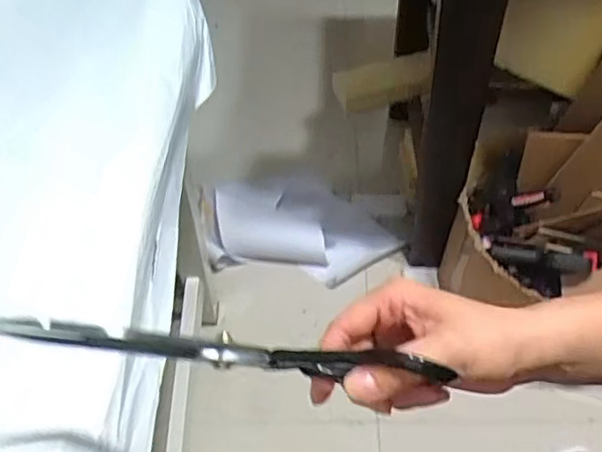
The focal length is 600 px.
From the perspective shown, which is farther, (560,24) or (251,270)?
(251,270)

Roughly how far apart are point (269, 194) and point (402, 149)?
15.01 inches

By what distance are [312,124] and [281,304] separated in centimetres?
62.8

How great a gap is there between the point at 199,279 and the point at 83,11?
0.574m

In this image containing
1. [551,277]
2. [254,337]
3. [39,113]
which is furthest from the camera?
[254,337]

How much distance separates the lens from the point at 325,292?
1.298 meters

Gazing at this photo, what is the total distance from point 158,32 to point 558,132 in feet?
2.222

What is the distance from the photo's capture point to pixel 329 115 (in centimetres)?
166.8

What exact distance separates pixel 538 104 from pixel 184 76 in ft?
2.320

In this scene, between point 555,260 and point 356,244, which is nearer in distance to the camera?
point 555,260

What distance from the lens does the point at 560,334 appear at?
1.168 feet

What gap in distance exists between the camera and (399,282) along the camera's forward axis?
14.30 inches

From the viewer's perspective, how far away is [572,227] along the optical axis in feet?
3.397

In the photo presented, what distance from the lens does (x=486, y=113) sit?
1.131 m

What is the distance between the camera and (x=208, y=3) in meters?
2.682

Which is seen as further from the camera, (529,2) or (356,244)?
(356,244)

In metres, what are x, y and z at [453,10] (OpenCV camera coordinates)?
(0.221, -0.313, 0.872)

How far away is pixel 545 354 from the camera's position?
350 millimetres

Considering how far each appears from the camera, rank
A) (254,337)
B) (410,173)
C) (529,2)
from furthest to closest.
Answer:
(410,173) > (254,337) > (529,2)

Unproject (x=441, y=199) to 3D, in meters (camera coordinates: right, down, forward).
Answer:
(0.300, -0.057, 1.281)

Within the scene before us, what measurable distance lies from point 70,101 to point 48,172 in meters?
0.087

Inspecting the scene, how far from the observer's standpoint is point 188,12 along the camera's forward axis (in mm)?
729

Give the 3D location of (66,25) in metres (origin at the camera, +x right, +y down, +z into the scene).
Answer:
(-0.264, -0.226, 0.677)
